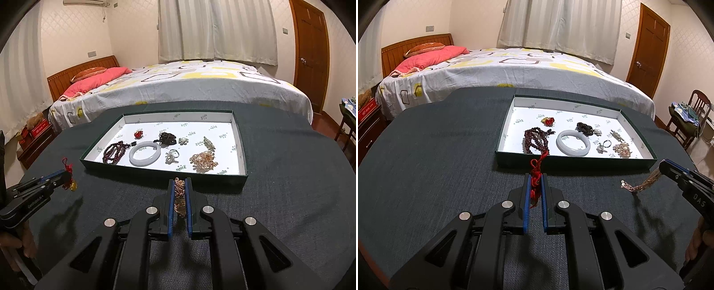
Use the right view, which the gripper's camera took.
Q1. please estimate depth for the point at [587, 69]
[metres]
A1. 0.684 m

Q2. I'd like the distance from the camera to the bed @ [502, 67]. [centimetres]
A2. 52.0 cm

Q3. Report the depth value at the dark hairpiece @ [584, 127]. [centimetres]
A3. 29.2 cm

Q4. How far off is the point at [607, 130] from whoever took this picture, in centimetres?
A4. 31.7 cm

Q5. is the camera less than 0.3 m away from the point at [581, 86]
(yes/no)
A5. no

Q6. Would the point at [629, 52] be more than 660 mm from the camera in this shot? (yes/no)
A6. yes

